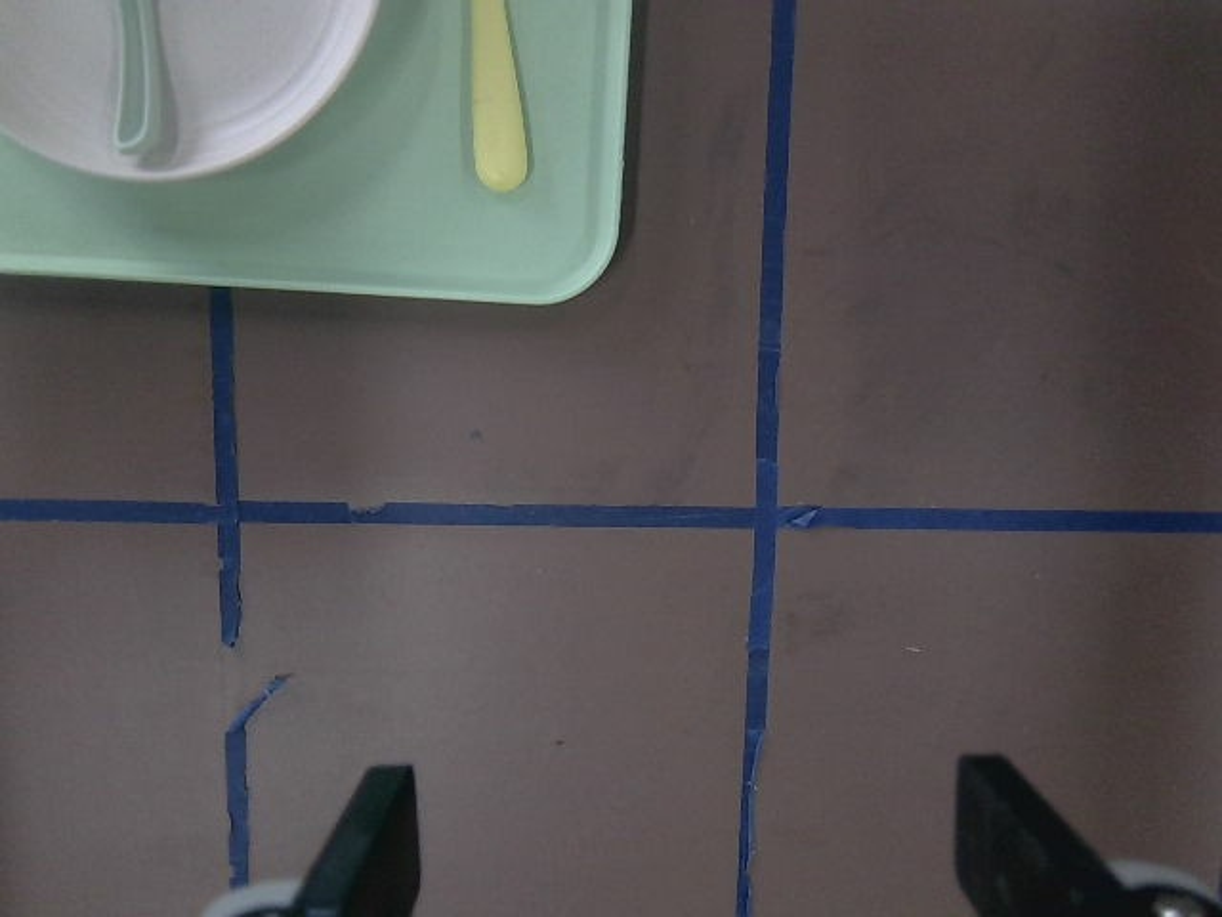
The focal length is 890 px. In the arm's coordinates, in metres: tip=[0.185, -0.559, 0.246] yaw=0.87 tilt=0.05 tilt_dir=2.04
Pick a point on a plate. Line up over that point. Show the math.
Plate: at (252, 65)
Where the gripper would land: (635, 558)
Gap right in the image ~ -0.158 m
Gap up in the image ~ 0.217 m
Image right, in the arm's axes = (cos(yaw), sin(yaw)) = (cos(0.87), sin(0.87)) = (0.645, 0.764)
Image up, in the arm's axes = (-sin(yaw), cos(yaw)) = (-0.764, 0.645)
Move = gap right * image right + gap up * image up = -0.158 * (0.645, 0.764) + 0.217 * (-0.764, 0.645) = (-0.268, 0.019) m
Goal = tip + move = (0.185, -0.559) + (-0.268, 0.019) = (-0.083, -0.540) m
Length of the move = sqrt((-0.268)**2 + 0.019**2) = 0.269 m
Lined up already (within 0.02 m)? 0.269 >= 0.02, so no
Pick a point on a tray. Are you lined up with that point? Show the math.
Tray: at (371, 201)
Where the gripper would land: (635, 558)
Gap right in the image ~ -0.112 m
Gap up in the image ~ 0.161 m
Image right, in the arm's axes = (cos(yaw), sin(yaw)) = (cos(0.87), sin(0.87)) = (0.645, 0.764)
Image up, in the arm's axes = (-sin(yaw), cos(yaw)) = (-0.764, 0.645)
Move = gap right * image right + gap up * image up = -0.112 * (0.645, 0.764) + 0.161 * (-0.764, 0.645) = (-0.195, 0.018) m
Goal = tip + move = (0.185, -0.559) + (-0.195, 0.018) = (-0.010, -0.541) m
Length of the move = sqrt((-0.195)**2 + 0.018**2) = 0.196 m
Lined up (within 0.02 m)? 0.196 >= 0.02, so no
